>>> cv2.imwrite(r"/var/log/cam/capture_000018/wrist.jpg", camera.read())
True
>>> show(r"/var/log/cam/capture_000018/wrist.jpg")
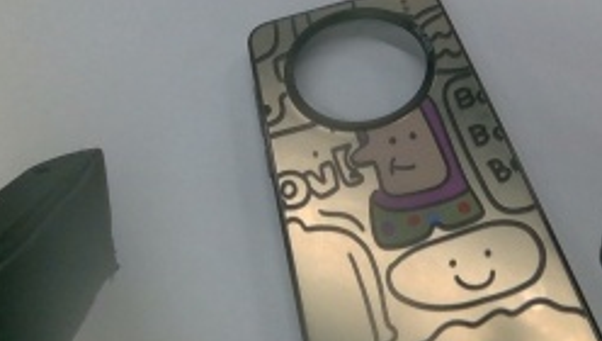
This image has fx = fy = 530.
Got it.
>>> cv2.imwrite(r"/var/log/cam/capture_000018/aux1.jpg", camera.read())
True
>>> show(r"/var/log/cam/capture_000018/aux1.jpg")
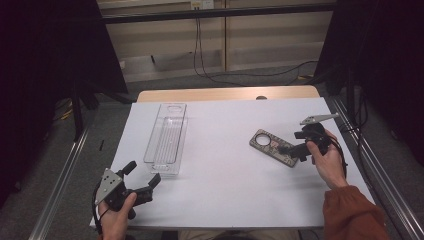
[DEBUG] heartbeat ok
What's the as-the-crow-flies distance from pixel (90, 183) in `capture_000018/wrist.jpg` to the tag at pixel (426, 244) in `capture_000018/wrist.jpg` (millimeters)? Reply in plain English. 104 mm
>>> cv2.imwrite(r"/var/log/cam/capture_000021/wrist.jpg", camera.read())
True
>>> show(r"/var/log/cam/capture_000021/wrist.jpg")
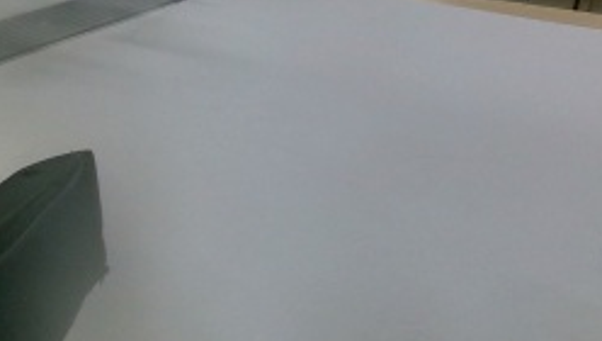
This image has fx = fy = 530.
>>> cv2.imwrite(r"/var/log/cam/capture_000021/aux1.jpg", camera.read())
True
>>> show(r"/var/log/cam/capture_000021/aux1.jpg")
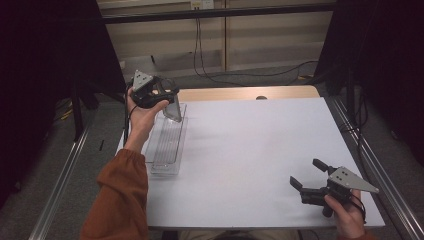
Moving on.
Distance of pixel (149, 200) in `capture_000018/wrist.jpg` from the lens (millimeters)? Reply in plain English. I'd say 195 mm.
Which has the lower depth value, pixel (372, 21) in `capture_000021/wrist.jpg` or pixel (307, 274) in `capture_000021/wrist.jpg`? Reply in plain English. Pixel (307, 274) in `capture_000021/wrist.jpg`, I think.
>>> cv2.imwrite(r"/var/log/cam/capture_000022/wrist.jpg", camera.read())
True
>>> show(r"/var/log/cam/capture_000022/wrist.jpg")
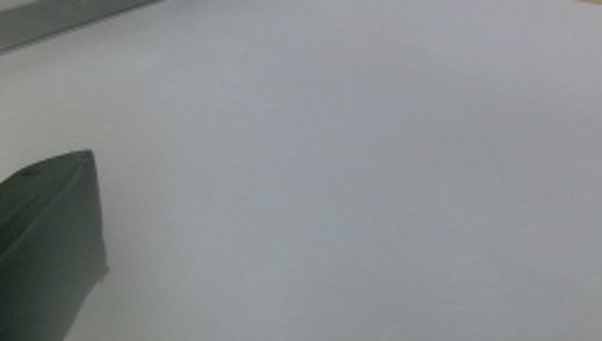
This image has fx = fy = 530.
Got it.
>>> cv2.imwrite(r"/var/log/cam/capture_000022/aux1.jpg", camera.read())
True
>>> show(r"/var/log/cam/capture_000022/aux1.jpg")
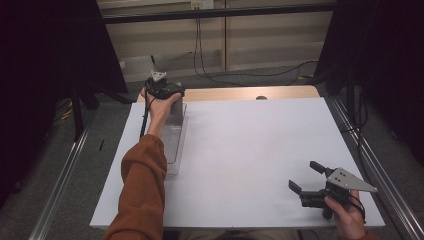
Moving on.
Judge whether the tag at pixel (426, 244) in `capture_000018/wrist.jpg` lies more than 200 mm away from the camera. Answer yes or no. no
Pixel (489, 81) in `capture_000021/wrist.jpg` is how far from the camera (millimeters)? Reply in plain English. It's about 327 mm away.
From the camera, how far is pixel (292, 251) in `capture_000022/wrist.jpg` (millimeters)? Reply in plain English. 202 mm.
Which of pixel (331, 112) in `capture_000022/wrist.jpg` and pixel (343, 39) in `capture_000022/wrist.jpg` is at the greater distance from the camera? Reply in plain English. Pixel (343, 39) in `capture_000022/wrist.jpg` is deeper.
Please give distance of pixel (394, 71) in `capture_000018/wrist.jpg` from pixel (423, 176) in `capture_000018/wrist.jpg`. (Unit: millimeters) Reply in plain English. ~53 mm
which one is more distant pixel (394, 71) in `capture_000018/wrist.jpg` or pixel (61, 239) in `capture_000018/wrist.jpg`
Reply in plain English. Farther: pixel (394, 71) in `capture_000018/wrist.jpg`
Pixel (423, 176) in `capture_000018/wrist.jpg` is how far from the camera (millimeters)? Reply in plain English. Roughly 168 mm from the viewpoint.
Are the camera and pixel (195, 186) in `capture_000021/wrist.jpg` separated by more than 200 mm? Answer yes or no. yes
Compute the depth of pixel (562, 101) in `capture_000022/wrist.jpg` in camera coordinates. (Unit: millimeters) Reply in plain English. Around 277 mm.
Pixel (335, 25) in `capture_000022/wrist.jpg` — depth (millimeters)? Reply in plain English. Somewhere near 387 mm.
